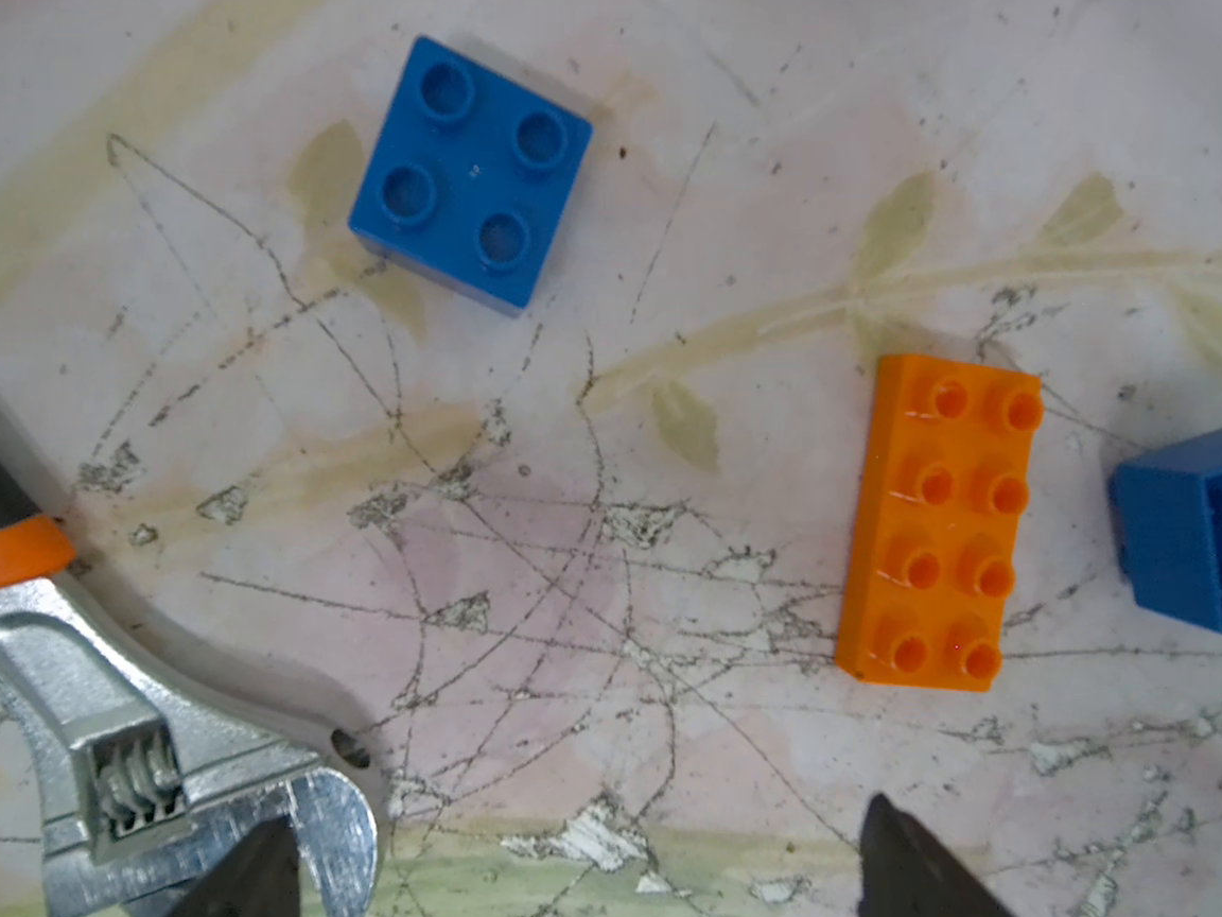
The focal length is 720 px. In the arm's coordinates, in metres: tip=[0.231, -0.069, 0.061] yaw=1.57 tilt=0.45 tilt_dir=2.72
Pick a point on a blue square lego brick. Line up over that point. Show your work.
Blue square lego brick: pixel (460, 204)
Where the gripper would land: (536, 704)
Offset right in the picture: about -0.014 m
Offset up in the picture: about 0.087 m
Picture right, in the arm's axes = (cos(yaw), sin(yaw)) = (cos(1.57), sin(1.57)) = (0.001, 1.000)
Picture up, in the arm's axes = (-sin(yaw), cos(yaw)) = (-1.000, 0.001)
Move = offset right * picture right + offset up * picture up = -0.014 * (0.001, 1.000) + 0.087 * (-1.000, 0.001) = (-0.087, -0.014) m
Goal = tip + move = (0.231, -0.069) + (-0.087, -0.014) = (0.144, -0.083) m
Distance to move = sqrt((-0.087)^2 + (-0.014)^2) = 0.088 m
Lined up to begin with (within 0.02 m)? 0.088 >= 0.02, so no
